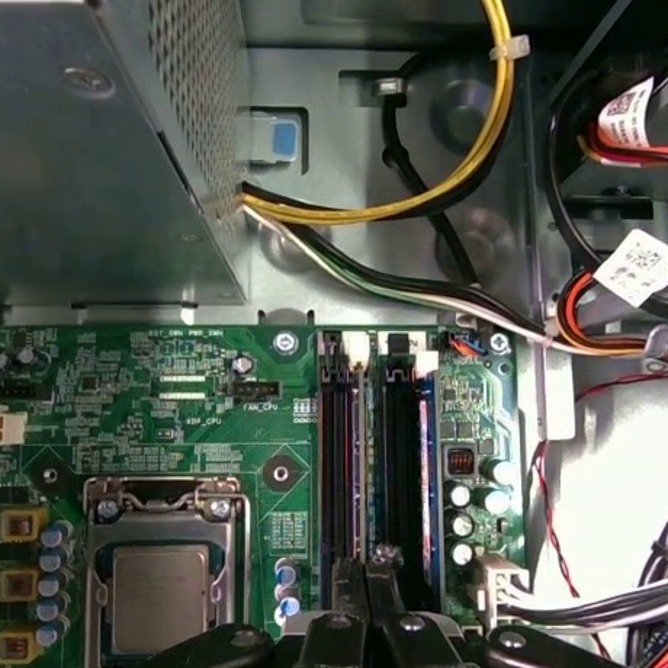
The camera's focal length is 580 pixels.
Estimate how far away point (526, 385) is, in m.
0.20
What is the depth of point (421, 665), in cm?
8.7
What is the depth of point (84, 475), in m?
0.19
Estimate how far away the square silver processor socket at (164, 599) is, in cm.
18.3
